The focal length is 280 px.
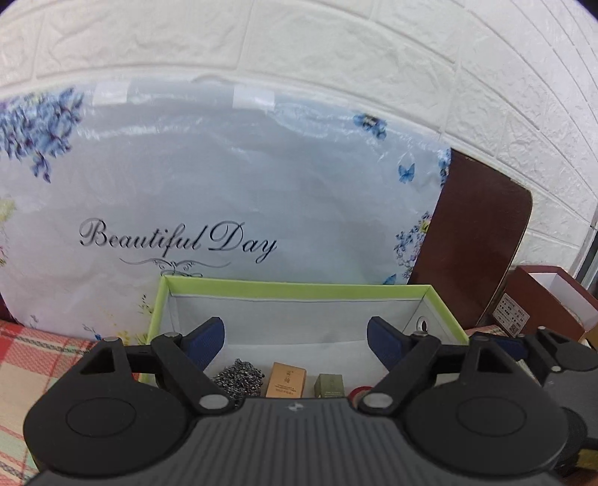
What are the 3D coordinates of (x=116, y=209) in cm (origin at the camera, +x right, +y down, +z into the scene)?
(-13.8, -3.3, 18.1)

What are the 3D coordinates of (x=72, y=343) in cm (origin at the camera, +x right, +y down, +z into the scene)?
(-24.5, 9.9, 22.2)

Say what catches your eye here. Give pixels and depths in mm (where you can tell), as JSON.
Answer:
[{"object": "scourer", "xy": [239, 378], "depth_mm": 221}, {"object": "green-rimmed box", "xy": [299, 289], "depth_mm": 248}, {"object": "dark red box", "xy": [541, 303]}, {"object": "plaid cloth", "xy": [33, 359]}]

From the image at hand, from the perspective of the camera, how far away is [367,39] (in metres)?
0.174

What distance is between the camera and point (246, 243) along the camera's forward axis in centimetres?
22.2

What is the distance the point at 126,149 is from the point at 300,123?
12.8 cm

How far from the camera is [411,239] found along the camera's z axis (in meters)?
0.259

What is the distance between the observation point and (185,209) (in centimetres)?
19.6

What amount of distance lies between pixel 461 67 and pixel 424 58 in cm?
5.0

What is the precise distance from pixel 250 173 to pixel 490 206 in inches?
10.70

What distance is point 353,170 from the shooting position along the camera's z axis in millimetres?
211

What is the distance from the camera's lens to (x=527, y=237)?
1.156 feet

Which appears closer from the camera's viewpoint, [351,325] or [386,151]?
[386,151]

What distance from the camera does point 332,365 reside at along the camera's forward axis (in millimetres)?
284

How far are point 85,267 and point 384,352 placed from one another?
0.805 ft

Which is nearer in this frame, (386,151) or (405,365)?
(405,365)

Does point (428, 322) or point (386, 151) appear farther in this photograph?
point (428, 322)

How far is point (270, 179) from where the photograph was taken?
20.0cm
